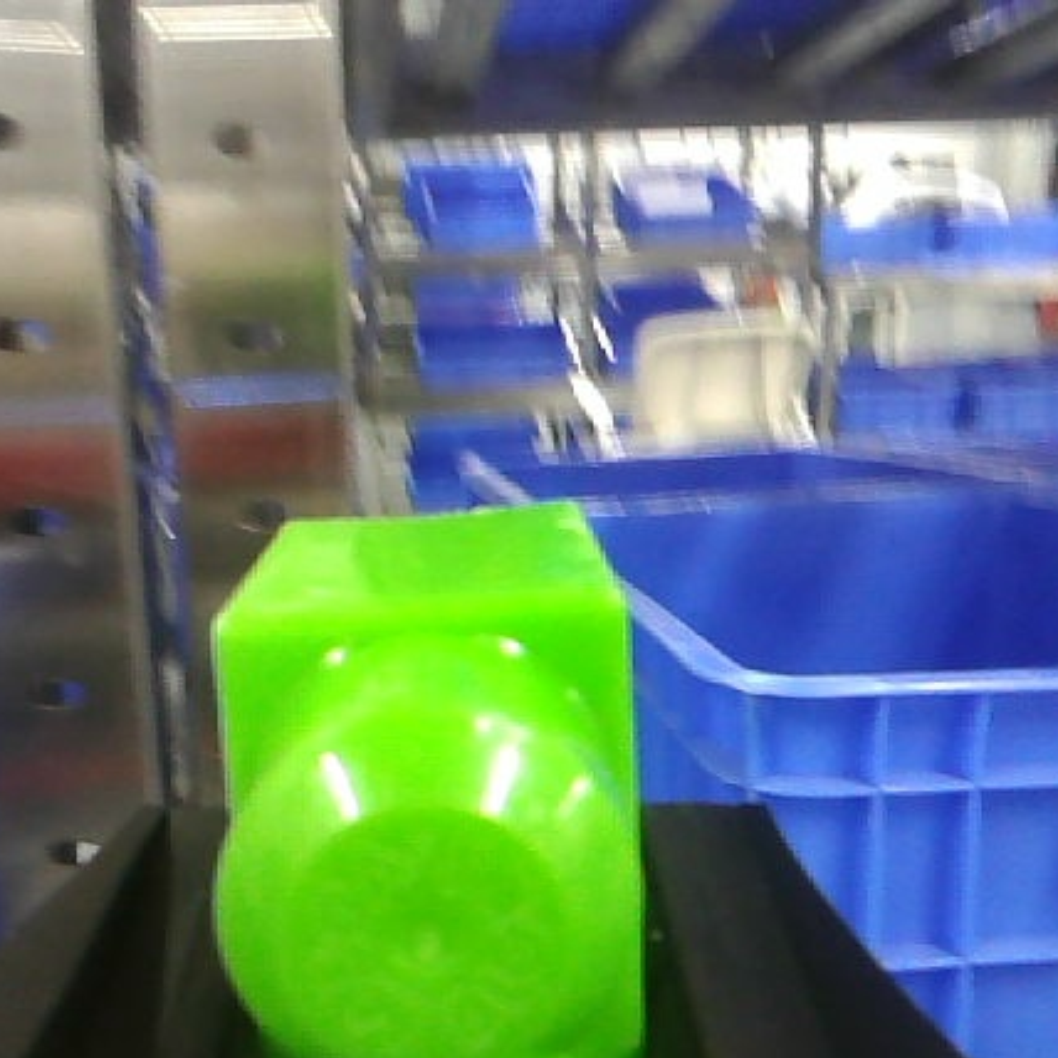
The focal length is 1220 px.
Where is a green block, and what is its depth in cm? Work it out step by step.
Location: (423, 792)
Edges: (222, 852), (639, 844)
Size in pixels = sqrt((639 - 222)**2 + (852 - 844)**2) = 417 px
Actual size ~ 3.0 cm
Distance = focal length * actual size / size in pixels = 1220 * 3.0 / 417 = 8.8 cm
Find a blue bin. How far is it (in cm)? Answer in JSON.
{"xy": [933, 718], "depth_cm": 32.0}
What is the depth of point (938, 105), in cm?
108.1
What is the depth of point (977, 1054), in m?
0.34
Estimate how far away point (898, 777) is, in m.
0.32
